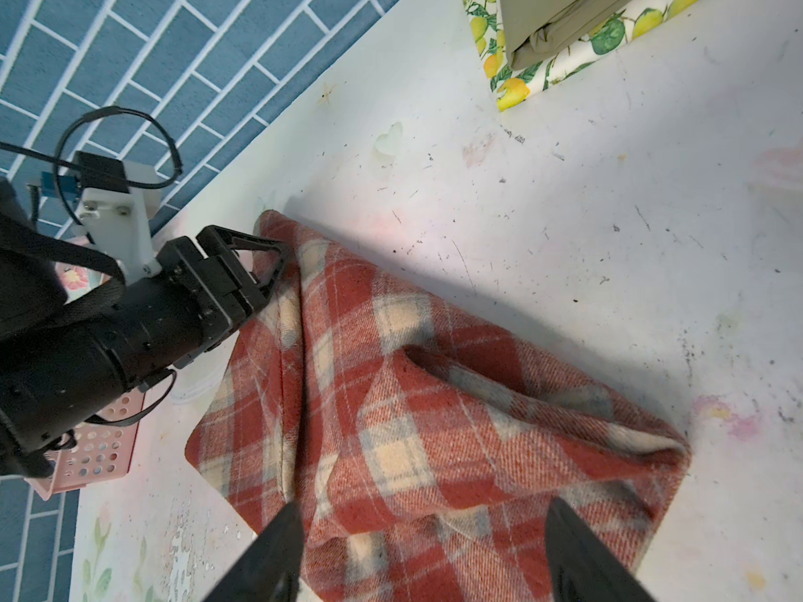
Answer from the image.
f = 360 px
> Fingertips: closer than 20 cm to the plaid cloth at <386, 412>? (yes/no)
Yes
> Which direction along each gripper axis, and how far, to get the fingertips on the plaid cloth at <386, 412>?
1.7 cm to the left; 6.1 cm down; 10.7 cm forward
